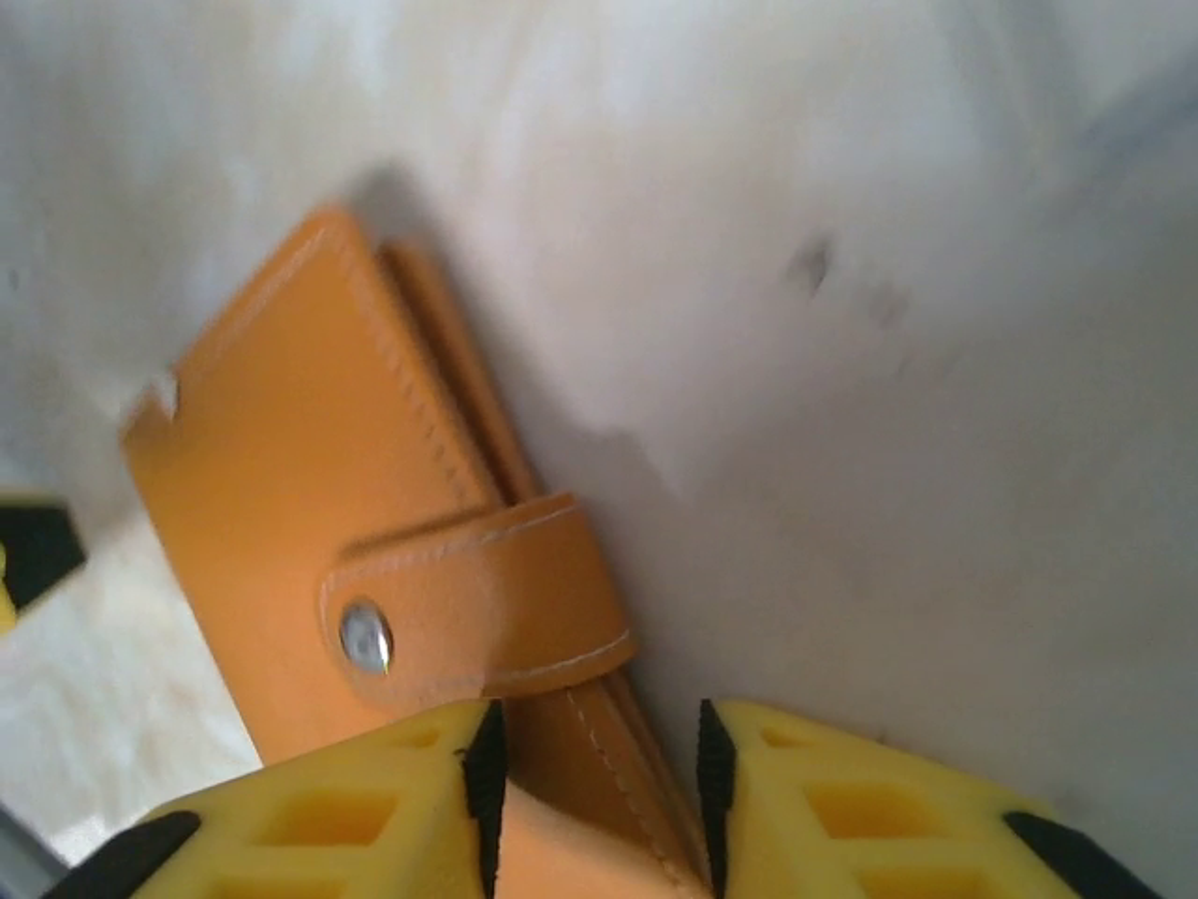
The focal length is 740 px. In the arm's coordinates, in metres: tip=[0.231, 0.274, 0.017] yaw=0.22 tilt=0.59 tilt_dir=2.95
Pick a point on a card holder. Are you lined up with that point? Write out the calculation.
Card holder: pixel (319, 487)
Spot straight below the gripper: (604, 735)
Gap right in the image ~ -0.043 m
Gap up in the image ~ 0.028 m
Image right, in the arm's axes = (cos(yaw), sin(yaw)) = (cos(0.22), sin(0.22)) = (0.976, 0.218)
Image up, in the arm's axes = (-sin(yaw), cos(yaw)) = (-0.218, 0.976)
Move = gap right * image right + gap up * image up = -0.043 * (0.976, 0.218) + 0.028 * (-0.218, 0.976) = (-0.048, 0.018) m
New position = tip + move = (0.231, 0.274) + (-0.048, 0.018) = (0.183, 0.292) m
Distance to move = sqrt((-0.048)**2 + 0.018**2) = 0.051 m
Lined up (within 0.02 m)? 0.051 >= 0.02, so no
